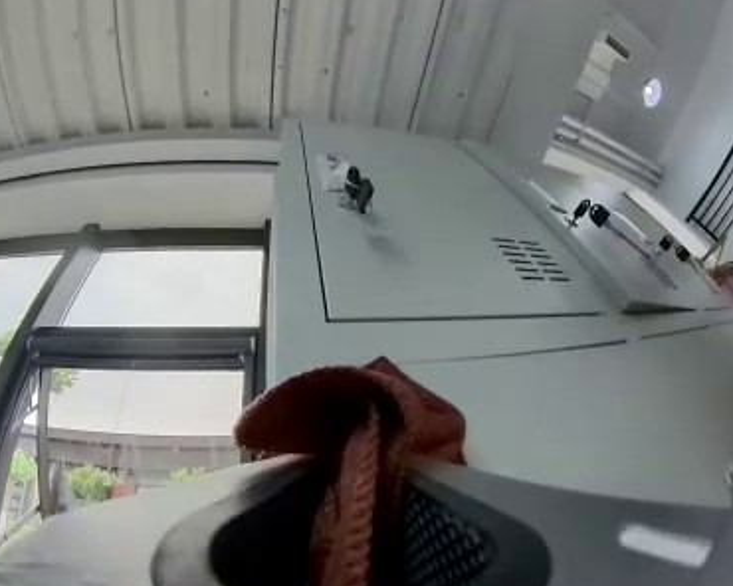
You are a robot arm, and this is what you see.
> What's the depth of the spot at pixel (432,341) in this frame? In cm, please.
17.4 centimeters
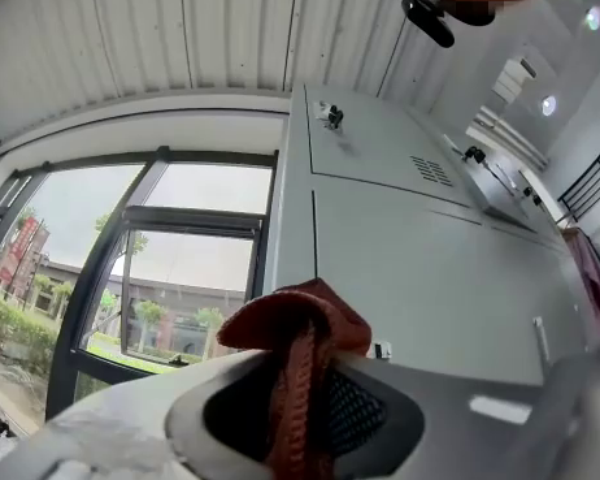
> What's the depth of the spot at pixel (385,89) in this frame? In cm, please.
112.3 centimeters
